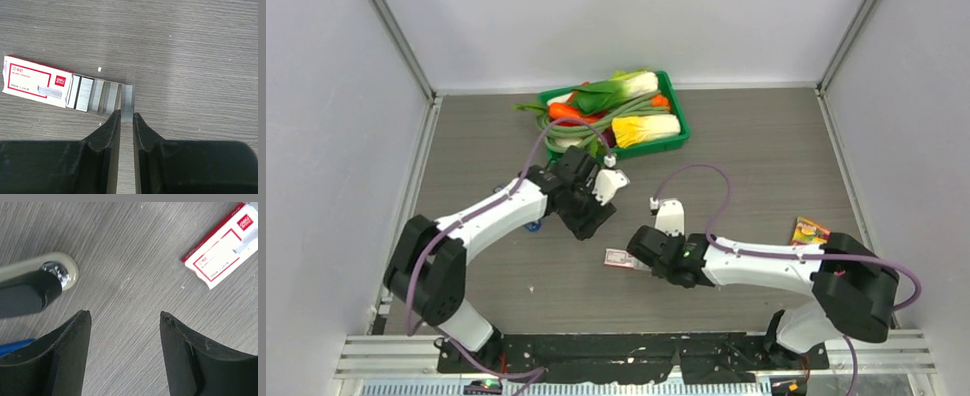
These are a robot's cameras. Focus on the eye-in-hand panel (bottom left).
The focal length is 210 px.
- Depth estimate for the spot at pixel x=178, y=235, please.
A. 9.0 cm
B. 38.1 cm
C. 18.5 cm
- C.
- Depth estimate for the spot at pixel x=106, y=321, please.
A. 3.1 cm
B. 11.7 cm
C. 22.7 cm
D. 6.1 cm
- C.
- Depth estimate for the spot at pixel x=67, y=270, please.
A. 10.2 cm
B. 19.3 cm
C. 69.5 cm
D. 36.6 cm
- B.
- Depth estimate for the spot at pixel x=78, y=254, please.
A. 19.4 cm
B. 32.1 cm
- A.
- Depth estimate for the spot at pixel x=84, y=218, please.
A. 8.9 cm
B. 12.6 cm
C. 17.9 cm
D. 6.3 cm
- C.
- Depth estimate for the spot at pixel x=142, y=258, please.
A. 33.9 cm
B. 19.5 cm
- B.
